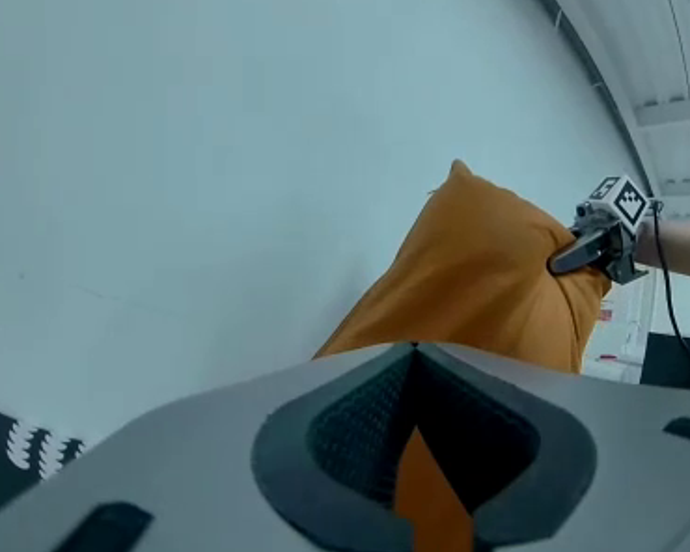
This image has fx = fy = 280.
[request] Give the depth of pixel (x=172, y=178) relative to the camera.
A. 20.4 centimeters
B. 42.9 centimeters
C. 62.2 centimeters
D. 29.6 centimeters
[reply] B
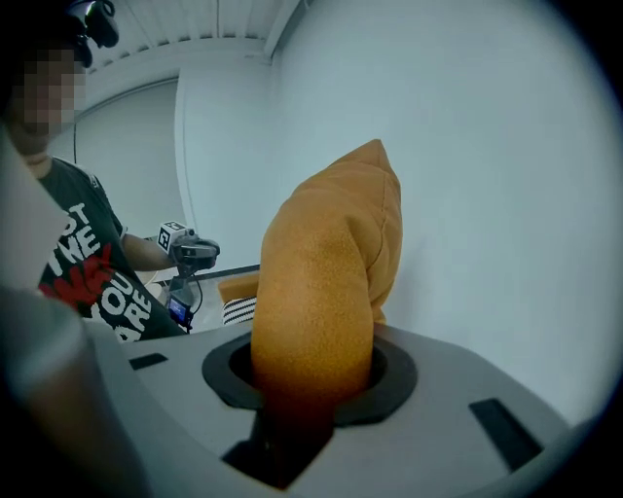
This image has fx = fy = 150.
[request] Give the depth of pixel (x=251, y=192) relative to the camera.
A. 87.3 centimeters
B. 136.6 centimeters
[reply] B
